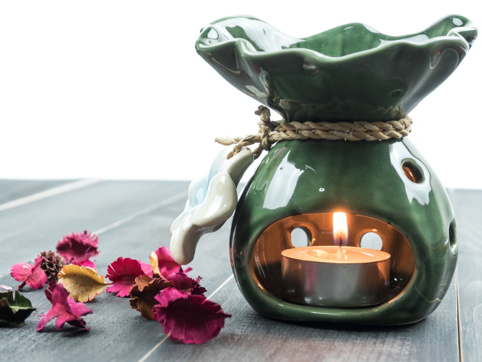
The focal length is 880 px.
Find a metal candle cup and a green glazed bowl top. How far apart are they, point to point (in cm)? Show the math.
Metal candle cup: pixel (335, 275), depth ≈ 30.9 cm
Green glazed bowl top: pixel (334, 65), depth ≈ 28.0 cm
Offset in the image plane ≈ 7.0 cm
Depth offset = 30.9 - 28.0 = 2.9 cm
Total distance = sqrt(offset in the image plane^2 + depth offset^2) = sqrt(7.0^2 + 2.9^2) = 7.6 cm
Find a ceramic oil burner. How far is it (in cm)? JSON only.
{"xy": [335, 174], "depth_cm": 30.0}
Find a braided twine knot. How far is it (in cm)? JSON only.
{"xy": [316, 132], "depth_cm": 30.4}
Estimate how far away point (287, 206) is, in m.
0.300
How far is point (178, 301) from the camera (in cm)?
28.7
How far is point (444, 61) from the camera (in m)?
0.285
